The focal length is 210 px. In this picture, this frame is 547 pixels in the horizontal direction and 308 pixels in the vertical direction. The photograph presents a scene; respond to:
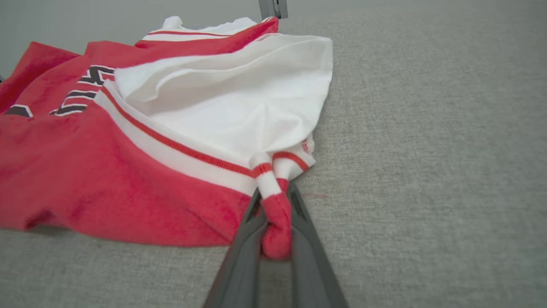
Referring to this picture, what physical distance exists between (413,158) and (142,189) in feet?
0.445

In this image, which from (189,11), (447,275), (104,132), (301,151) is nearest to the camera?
(447,275)

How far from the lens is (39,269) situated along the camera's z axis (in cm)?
9.5

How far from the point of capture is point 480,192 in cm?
8.7

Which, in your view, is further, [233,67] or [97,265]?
[233,67]

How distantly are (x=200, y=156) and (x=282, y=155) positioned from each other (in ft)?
0.139

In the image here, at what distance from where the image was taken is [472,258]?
0.074 m

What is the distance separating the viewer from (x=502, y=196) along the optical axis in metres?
0.085

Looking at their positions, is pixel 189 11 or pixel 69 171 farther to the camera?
pixel 189 11

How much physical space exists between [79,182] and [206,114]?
0.253 feet

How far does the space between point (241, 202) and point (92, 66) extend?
19.5cm

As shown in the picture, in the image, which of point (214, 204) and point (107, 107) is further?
point (107, 107)

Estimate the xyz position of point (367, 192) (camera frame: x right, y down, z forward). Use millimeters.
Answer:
(42, 10, 94)

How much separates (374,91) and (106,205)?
0.166 meters

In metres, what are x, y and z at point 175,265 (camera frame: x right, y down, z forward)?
(-0.041, 0.040, 0.087)

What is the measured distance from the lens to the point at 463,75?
13.4cm

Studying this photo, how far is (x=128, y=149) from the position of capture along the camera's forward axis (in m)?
0.116

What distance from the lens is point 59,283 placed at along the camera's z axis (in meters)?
0.089

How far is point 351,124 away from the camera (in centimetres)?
11.9

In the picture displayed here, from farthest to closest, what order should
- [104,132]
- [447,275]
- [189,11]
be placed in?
[189,11], [104,132], [447,275]

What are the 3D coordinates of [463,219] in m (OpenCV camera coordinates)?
(0.077, 0.020, 0.082)

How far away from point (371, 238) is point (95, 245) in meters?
0.125

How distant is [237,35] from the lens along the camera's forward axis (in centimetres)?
20.0
